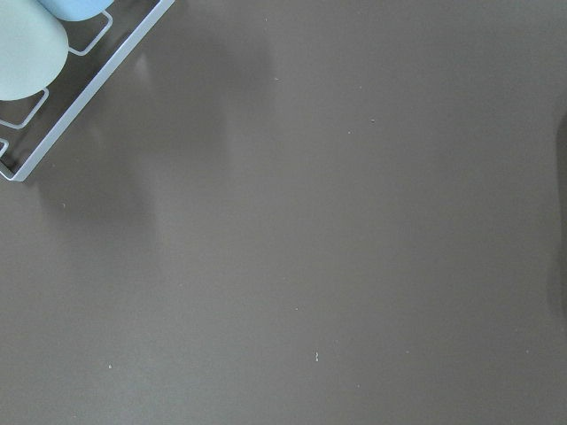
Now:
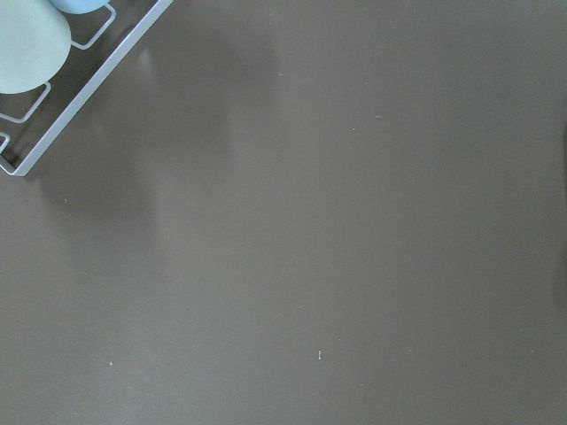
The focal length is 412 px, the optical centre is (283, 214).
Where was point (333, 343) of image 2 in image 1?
[330, 344]
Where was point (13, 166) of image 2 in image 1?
[12, 172]
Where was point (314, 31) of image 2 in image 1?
[309, 36]
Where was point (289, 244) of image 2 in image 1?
[285, 247]
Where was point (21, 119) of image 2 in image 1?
[20, 125]
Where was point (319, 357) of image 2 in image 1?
[316, 358]
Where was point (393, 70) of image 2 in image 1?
[387, 74]
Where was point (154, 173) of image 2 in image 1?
[152, 177]
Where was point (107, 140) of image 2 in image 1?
[105, 145]
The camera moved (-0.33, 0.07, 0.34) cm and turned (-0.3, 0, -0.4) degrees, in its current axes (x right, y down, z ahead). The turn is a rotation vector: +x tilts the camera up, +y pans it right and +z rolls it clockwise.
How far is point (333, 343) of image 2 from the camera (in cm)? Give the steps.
In image 1: (330, 344)
Lens distortion: small
With the camera's turn undone = (330, 344) rotated by (0.3, 0, 0.4) degrees = (329, 342)
Disparity in x = 329 − 333 = -4 px, too small to triangulate
Estimated depth ≈ 35.0 cm
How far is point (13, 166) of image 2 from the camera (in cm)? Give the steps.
In image 1: (12, 172)
Lens distortion: small
With the camera's turn undone = (12, 172) rotated by (0.3, 0, 0.4) degrees = (12, 168)
Disparity in y = 168 − 166 = 2 px, too small to triangulate
Estimated depth ≈ 37.8 cm
